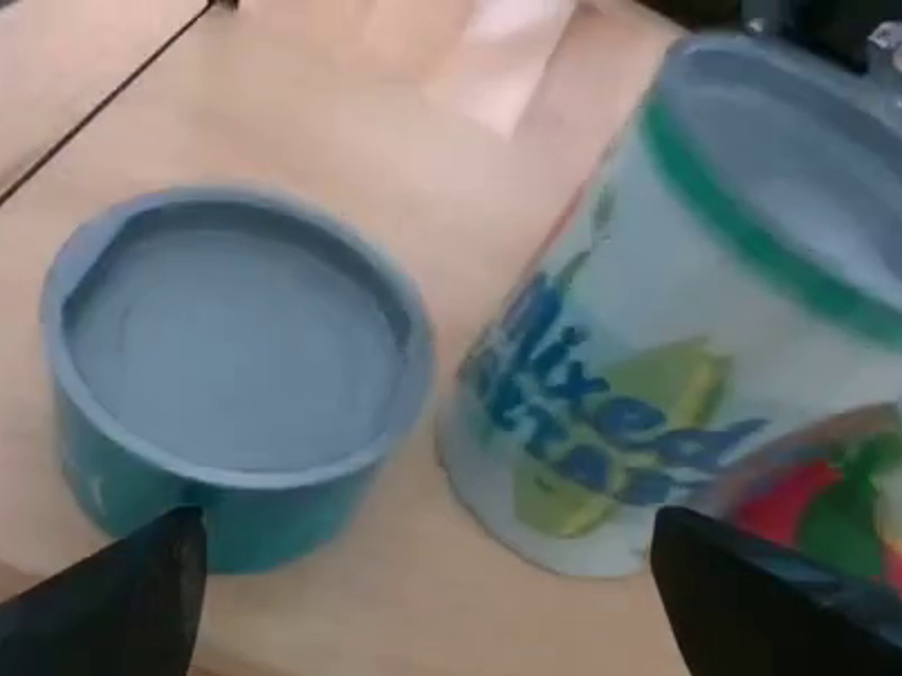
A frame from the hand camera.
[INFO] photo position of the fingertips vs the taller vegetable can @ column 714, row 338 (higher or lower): lower
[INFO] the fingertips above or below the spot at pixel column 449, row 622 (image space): above
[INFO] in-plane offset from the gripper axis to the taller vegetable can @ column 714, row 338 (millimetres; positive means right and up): +39, +28
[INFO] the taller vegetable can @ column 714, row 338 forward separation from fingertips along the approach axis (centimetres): 0.6
